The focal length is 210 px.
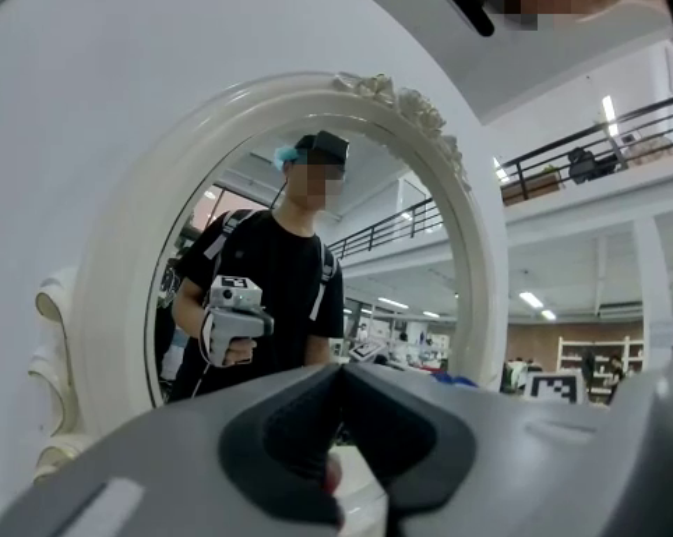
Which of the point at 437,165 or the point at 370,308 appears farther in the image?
the point at 370,308

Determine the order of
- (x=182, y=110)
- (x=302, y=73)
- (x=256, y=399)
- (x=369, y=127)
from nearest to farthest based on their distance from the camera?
1. (x=256, y=399)
2. (x=182, y=110)
3. (x=302, y=73)
4. (x=369, y=127)

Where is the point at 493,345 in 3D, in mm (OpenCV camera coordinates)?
(280, 139, 315)

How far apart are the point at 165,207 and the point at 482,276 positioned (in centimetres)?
44.9

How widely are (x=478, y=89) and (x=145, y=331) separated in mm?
4714

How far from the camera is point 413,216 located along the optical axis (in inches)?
139.30

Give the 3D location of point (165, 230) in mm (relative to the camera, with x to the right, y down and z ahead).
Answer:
(-138, -29, 141)

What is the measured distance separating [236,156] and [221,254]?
0.500 meters

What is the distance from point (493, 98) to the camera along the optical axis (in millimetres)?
2417

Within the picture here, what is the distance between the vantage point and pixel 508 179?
93.50 inches

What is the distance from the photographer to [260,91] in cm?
16.3

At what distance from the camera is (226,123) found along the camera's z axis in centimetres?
14.8

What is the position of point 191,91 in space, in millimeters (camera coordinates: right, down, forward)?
(-136, -165, 136)

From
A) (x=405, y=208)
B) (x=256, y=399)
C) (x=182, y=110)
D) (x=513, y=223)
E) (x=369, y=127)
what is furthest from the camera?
(x=405, y=208)

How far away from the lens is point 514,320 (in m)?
4.648

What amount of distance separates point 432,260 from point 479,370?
302.9 cm

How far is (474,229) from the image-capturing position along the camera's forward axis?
338 millimetres

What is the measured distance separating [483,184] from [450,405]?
2.116 feet

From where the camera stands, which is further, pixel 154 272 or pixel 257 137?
pixel 257 137

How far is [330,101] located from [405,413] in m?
0.300

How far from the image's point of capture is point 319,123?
0.244 meters

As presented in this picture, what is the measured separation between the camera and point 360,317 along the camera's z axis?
4.216 meters

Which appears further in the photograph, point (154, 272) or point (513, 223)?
point (513, 223)
